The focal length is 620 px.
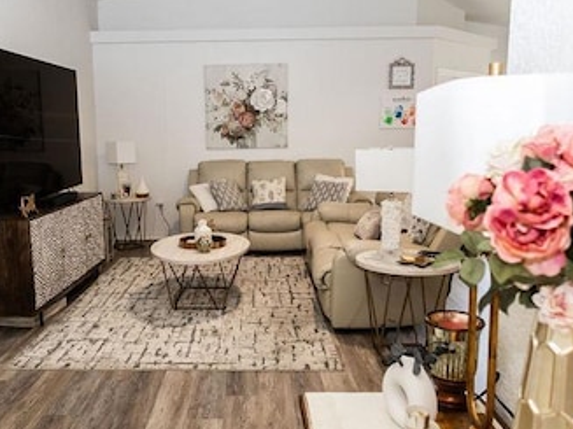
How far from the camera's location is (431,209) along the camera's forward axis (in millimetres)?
1106

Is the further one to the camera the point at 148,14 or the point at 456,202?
the point at 148,14

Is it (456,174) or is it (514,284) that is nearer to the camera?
(514,284)

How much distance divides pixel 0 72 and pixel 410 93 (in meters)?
4.98

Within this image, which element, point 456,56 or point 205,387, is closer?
point 205,387

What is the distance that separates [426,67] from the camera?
7.62 m

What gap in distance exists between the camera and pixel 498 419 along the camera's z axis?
128cm

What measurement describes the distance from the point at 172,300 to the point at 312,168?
9.69 ft

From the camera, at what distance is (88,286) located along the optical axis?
17.4 feet

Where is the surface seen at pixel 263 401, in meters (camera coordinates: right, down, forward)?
(-0.12, 0.95, 3.08)

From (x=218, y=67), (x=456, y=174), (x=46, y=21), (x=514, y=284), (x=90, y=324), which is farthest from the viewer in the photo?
(x=218, y=67)

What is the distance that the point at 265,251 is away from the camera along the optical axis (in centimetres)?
660

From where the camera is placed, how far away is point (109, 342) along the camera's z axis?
3.90 meters

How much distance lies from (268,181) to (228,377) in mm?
3908

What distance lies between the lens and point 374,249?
13.3ft

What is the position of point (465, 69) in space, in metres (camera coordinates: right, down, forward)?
(2.21, -1.80, 8.07)

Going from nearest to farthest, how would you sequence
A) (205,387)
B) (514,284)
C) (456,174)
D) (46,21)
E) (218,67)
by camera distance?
(514,284), (456,174), (205,387), (46,21), (218,67)

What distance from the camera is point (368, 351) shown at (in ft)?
12.5

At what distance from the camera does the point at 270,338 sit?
398 cm

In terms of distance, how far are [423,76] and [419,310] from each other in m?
4.35

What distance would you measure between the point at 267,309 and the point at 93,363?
4.87 ft

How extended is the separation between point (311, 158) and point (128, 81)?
2370mm

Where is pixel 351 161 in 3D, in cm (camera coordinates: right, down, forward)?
(78, -64, 780)
